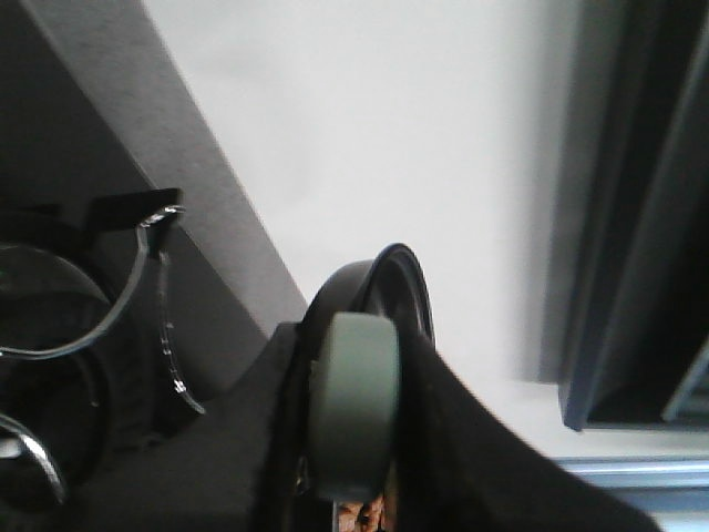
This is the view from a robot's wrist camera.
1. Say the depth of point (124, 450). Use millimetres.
~265 mm
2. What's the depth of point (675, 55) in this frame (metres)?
~0.290 m
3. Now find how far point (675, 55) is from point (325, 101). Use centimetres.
~23.0 cm
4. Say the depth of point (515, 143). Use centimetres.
~43.3 cm
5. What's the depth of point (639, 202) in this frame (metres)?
~0.379 m
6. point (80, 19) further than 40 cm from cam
No
